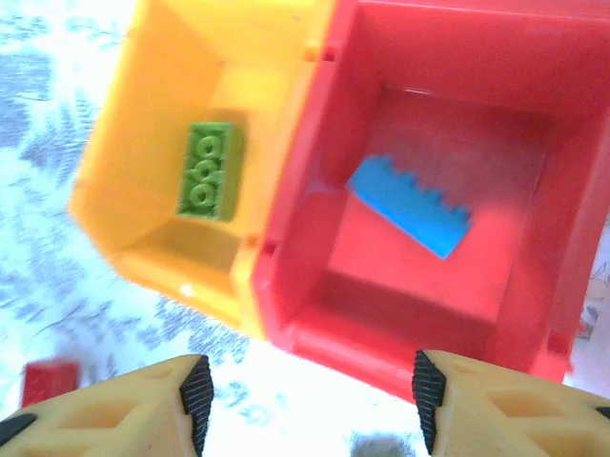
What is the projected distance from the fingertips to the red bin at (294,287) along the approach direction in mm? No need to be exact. 87 mm.
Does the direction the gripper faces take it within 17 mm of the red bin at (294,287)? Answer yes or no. No.
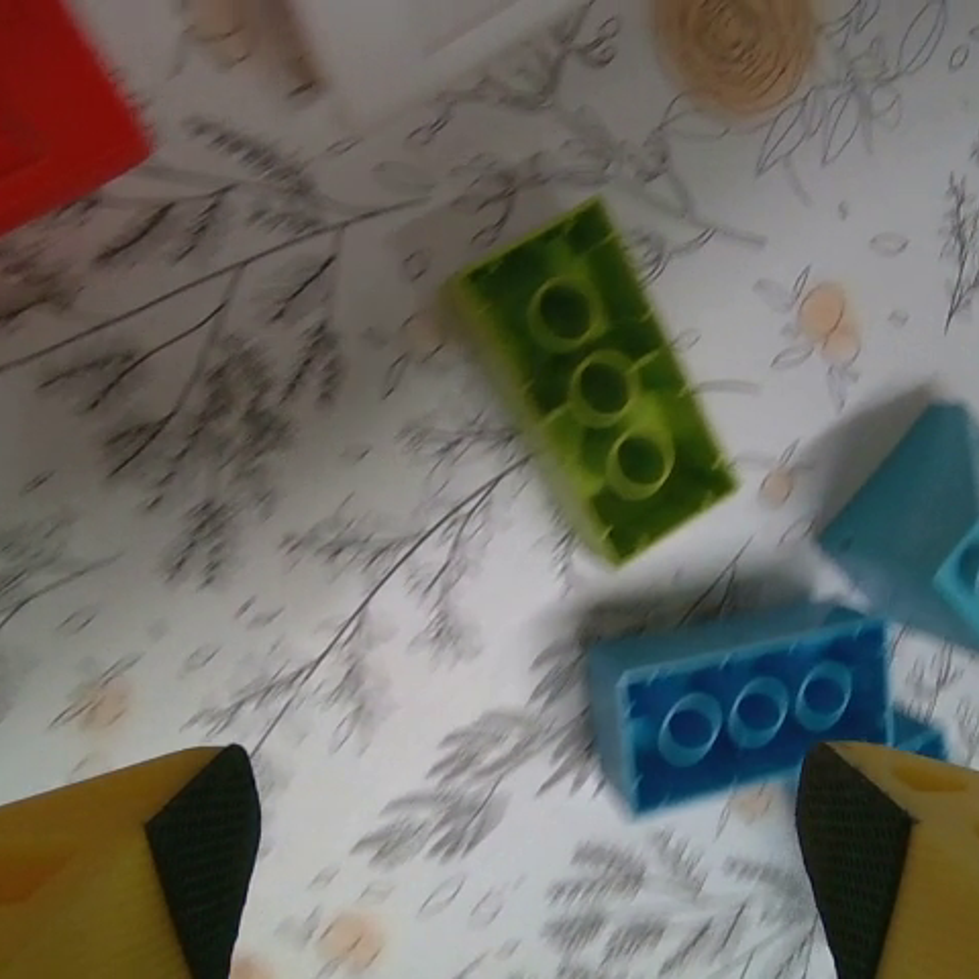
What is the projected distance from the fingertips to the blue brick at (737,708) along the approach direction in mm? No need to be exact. 60 mm.
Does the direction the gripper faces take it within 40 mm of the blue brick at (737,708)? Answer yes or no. No.
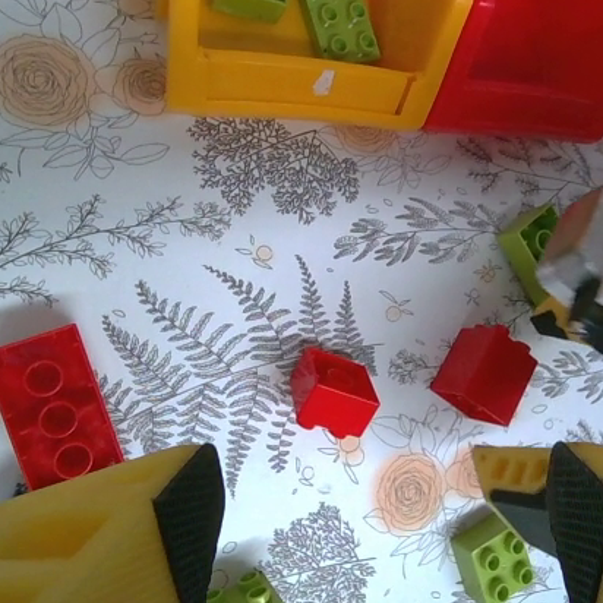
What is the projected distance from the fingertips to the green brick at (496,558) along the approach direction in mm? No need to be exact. 120 mm.
